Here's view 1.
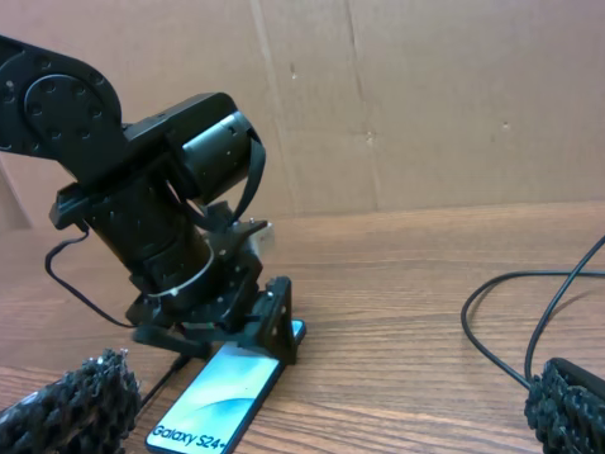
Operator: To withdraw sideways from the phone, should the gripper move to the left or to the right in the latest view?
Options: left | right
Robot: right
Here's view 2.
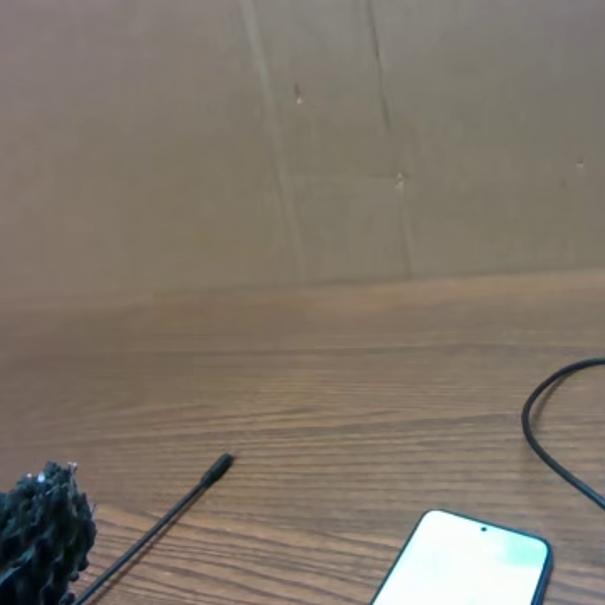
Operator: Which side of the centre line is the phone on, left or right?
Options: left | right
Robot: right
